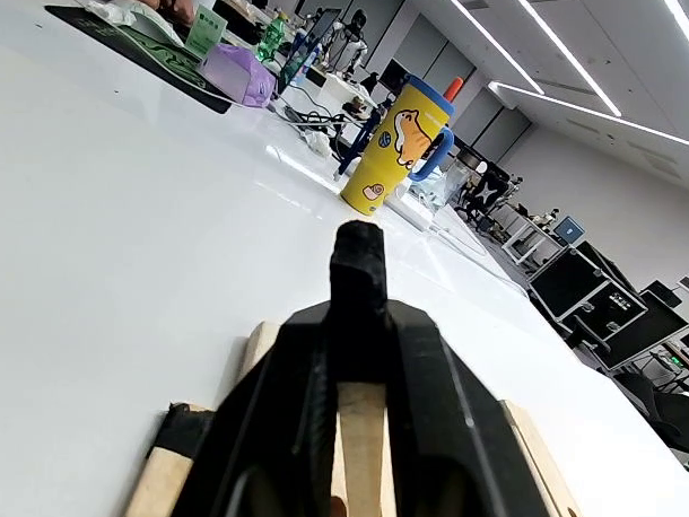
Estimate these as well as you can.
1. Estimate the distance that separates the surface at (182, 374) and the leg seen at (360, 436).
A. 0.026 metres B. 0.125 metres C. 0.074 metres D. 0.044 metres
B
2. How far from the camera would you say the surface at (98, 146) is?
A. 0.292 metres B. 0.608 metres
A
3. Depth reading at the leg seen at (360, 436)?
A. 0.045 metres B. 0.025 metres C. 0.083 metres
C
